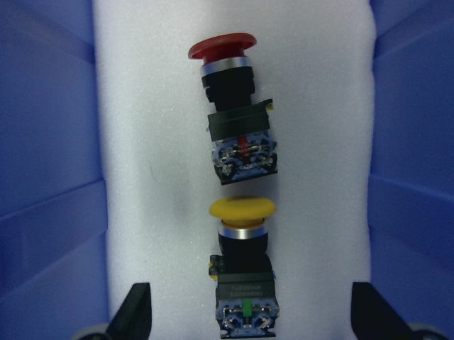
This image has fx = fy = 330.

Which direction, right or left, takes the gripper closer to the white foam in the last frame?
right

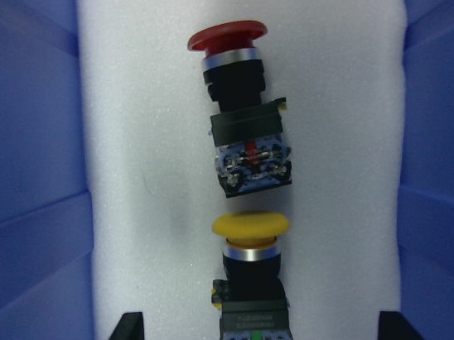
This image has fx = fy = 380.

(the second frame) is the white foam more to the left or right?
right

